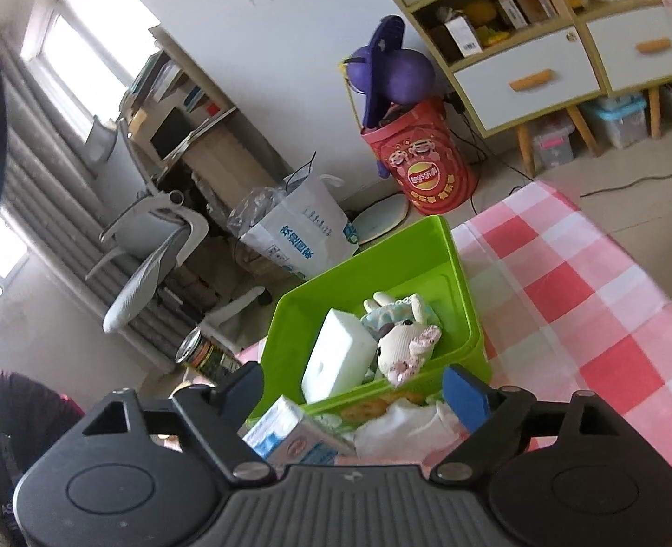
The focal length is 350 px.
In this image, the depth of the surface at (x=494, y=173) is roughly 99 centimeters.
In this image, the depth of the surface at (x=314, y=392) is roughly 33 centimeters.
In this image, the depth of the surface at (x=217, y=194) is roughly 125 centimeters.
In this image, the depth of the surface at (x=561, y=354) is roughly 23 centimeters.
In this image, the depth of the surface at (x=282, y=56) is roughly 105 centimeters.
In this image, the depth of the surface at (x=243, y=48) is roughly 105 centimeters.
